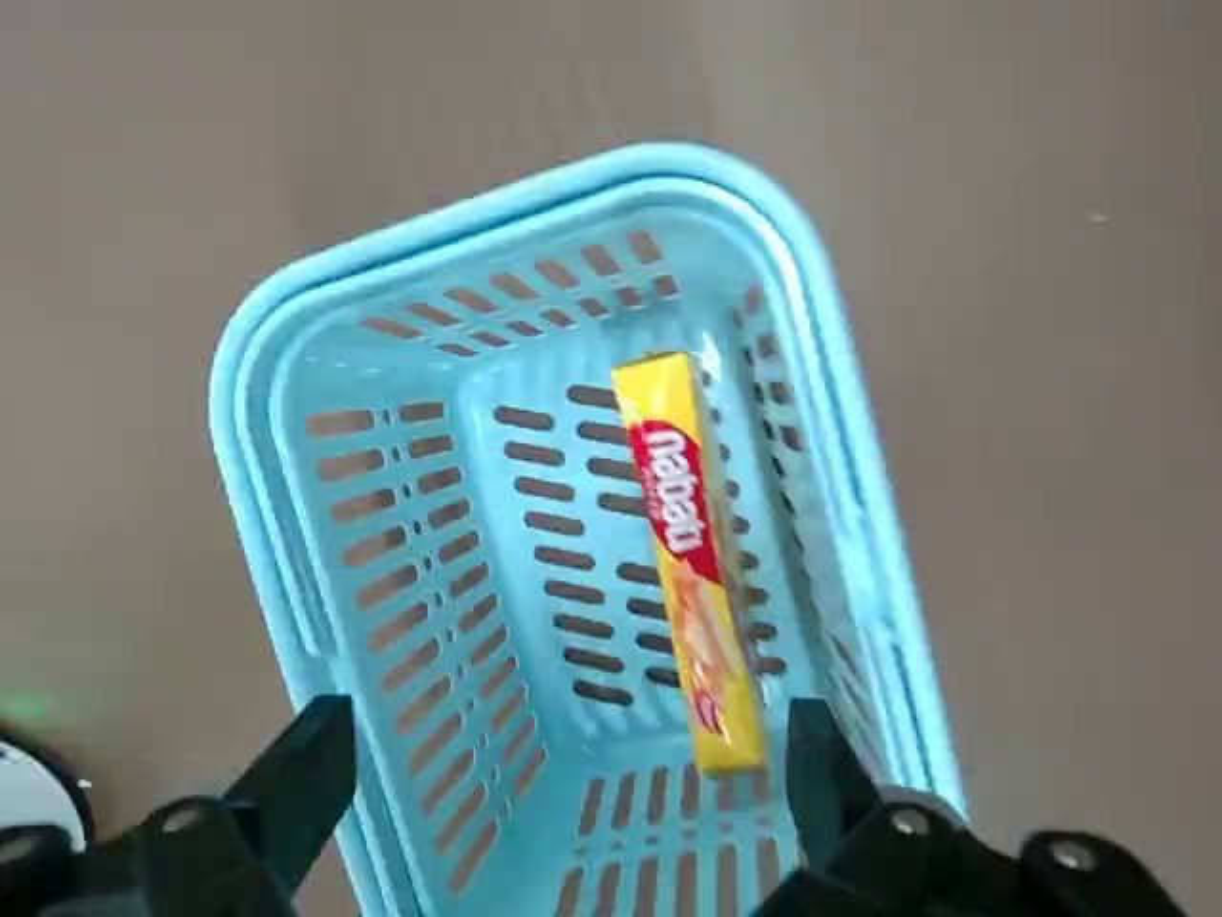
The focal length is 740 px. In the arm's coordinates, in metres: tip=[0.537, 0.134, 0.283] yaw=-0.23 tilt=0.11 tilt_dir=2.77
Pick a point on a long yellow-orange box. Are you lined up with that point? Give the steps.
Long yellow-orange box: at (694, 554)
Where the gripper would land: (649, 533)
Offset right in the image ≈ 0.021 m
Offset up in the image ≈ -0.010 m
Image right, in the arm's axes = (cos(yaw), sin(yaw)) = (cos(-0.23), sin(-0.23)) = (0.974, -0.228)
Image up, in the arm's axes = (-sin(yaw), cos(yaw)) = (0.228, 0.974)
Move = offset right × image right + offset up × image up = 0.021 × (0.974, -0.228) + (-0.010) × (0.228, 0.974) = (0.018, -0.015) m
Goal = tip + move = (0.537, 0.134) + (0.018, -0.015) = (0.555, 0.119) m
Length of the move = √(0.018² + (-0.015)²) = 0.023 m
Lined up (within 0.02 m)? 0.023 ≥ 0.02, so no
